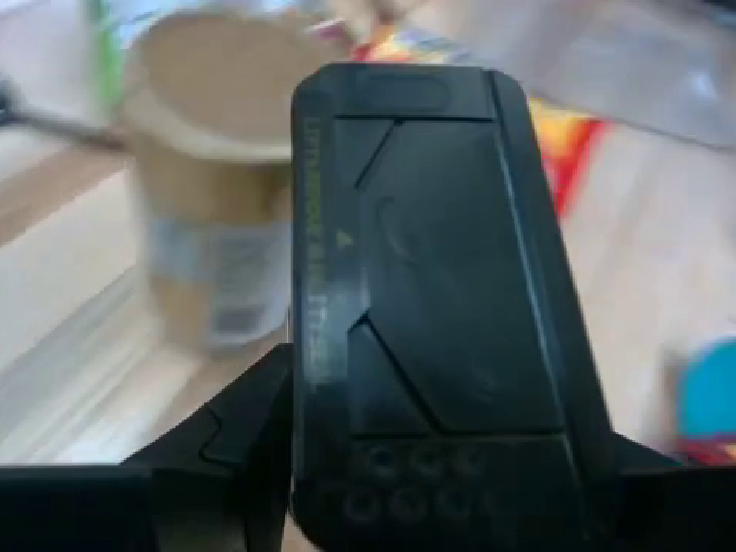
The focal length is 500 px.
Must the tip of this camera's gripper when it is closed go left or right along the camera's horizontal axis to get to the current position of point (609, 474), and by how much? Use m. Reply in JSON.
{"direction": "right", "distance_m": 0.027}

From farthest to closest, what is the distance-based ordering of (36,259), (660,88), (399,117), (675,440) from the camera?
(660,88) > (675,440) > (36,259) > (399,117)

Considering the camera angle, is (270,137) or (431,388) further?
(270,137)

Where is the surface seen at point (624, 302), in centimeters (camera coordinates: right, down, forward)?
(13.5, 1.4, 27.5)

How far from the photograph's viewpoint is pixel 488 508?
5.8 cm

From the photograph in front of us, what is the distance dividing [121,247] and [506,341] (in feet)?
0.607

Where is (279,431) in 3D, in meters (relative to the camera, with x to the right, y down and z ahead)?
(-0.013, 0.023, 0.073)

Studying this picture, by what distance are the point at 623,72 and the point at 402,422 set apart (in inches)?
17.78

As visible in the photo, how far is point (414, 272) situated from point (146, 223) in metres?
0.089

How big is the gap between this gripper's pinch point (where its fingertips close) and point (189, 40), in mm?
88

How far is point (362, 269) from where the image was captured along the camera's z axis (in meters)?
0.072

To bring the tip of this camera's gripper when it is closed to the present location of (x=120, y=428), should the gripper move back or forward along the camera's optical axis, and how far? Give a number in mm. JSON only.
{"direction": "forward", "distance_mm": 57}

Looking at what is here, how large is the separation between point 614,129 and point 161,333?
13.31 inches

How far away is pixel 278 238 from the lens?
130mm

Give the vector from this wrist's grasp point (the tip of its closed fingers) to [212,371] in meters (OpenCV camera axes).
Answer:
(-0.061, 0.017, 0.078)

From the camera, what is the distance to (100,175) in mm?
221

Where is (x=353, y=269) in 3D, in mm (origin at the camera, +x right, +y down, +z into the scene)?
(-2, -1, 71)

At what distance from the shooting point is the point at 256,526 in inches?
2.47

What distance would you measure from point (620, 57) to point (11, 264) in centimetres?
46.9

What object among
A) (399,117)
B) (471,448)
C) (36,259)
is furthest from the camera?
(36,259)

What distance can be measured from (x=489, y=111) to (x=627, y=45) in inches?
17.84

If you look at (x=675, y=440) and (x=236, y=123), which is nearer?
(x=236, y=123)

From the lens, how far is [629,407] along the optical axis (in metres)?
0.238

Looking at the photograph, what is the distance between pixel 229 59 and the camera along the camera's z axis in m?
0.116

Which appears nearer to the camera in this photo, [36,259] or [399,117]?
[399,117]

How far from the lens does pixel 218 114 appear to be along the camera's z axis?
0.106 meters

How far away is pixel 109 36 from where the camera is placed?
0.748 feet
